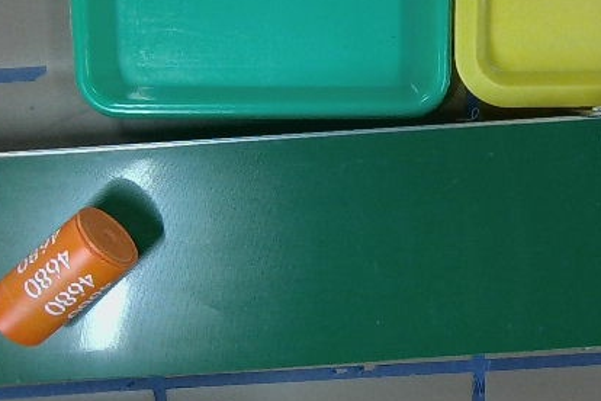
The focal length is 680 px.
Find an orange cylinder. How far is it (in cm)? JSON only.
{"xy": [89, 252], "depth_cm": 40.1}
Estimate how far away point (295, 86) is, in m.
0.476
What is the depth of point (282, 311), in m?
0.434
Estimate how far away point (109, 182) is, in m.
0.423
